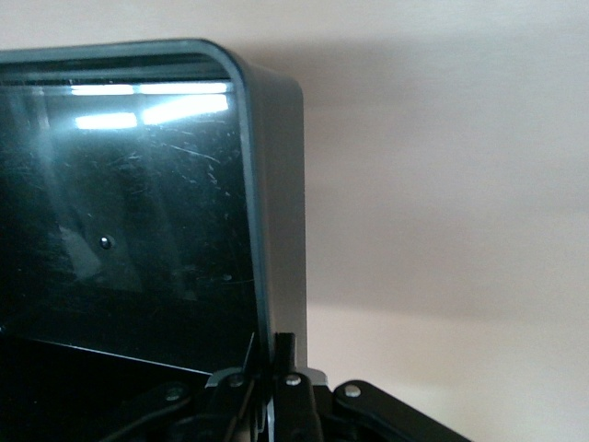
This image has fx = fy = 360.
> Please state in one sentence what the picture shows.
The picture shows a dark, rounded-corner object with a glossy, scratched surface, seen against a pale background with black gripper parts at the bottom.
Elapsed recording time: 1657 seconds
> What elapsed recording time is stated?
1657 seconds
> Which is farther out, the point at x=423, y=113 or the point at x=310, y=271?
The point at x=310, y=271.
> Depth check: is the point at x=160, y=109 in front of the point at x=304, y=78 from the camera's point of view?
Yes.
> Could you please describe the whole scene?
A dark, box-like object with rounded corners and a shiny inner surface occupies the left side of the view, and bright lights are reflected in it. Black gripper parts with metal screws are visible along the bottom edge. The background is a plain, pale surface with soft shadows.
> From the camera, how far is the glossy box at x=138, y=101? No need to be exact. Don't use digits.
Twenty centimetres.
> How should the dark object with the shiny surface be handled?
It should be held gently by its outer rim to avoid further scratches to the glossy surface.
